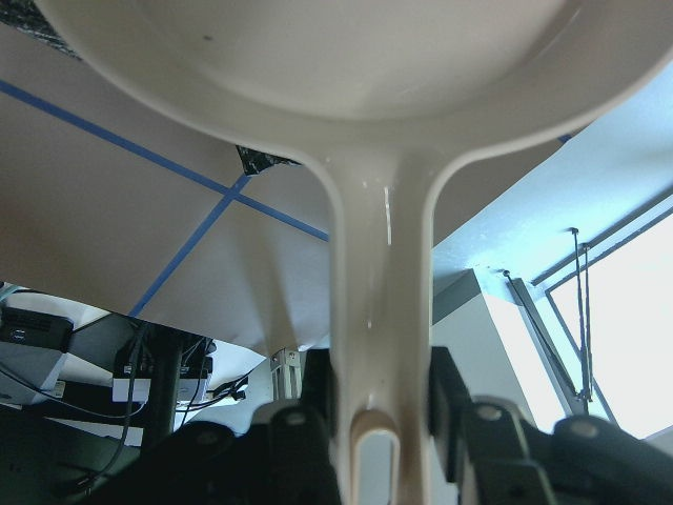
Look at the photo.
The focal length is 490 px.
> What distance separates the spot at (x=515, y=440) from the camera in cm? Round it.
10 cm.
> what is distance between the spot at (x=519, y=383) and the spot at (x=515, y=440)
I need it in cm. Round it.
175 cm.
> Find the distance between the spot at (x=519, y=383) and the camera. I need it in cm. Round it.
169 cm.
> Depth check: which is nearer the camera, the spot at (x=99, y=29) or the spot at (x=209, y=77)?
The spot at (x=99, y=29).
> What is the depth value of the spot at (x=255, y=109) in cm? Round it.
18 cm.
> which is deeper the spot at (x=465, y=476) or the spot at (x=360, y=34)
The spot at (x=360, y=34).
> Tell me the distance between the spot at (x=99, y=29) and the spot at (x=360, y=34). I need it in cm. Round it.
9 cm.
